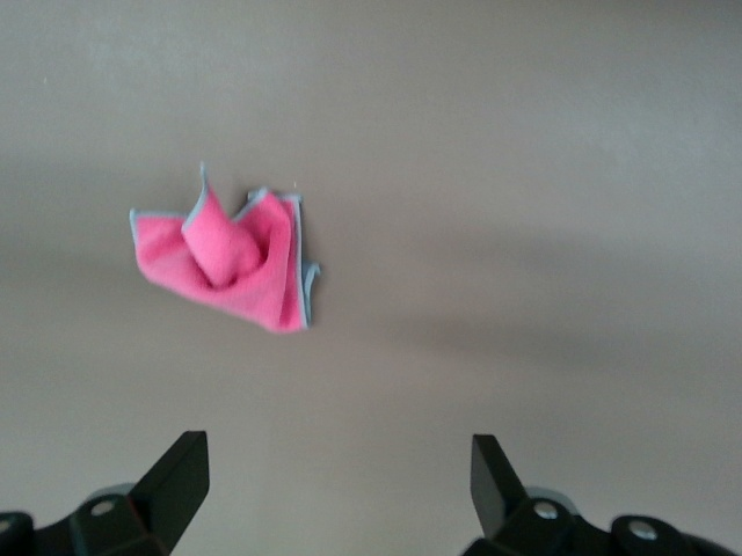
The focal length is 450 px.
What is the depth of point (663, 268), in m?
0.455
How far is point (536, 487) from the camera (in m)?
0.537
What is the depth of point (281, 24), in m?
0.387
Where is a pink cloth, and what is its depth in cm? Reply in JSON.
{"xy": [238, 265], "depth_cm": 40.1}
